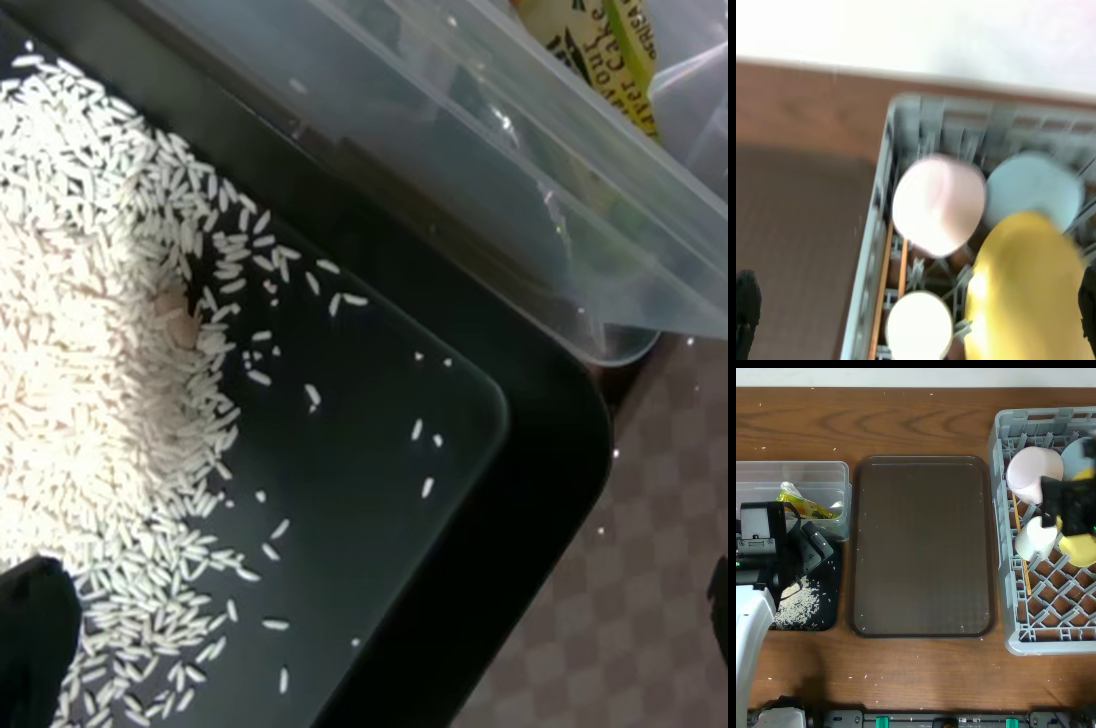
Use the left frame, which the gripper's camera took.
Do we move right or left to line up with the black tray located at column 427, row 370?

right

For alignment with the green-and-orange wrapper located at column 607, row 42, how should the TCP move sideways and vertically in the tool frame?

58 millimeters to the right, then 66 millimeters up

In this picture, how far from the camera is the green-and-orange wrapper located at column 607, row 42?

180 millimeters

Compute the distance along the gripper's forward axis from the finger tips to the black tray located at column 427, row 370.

107 millimeters

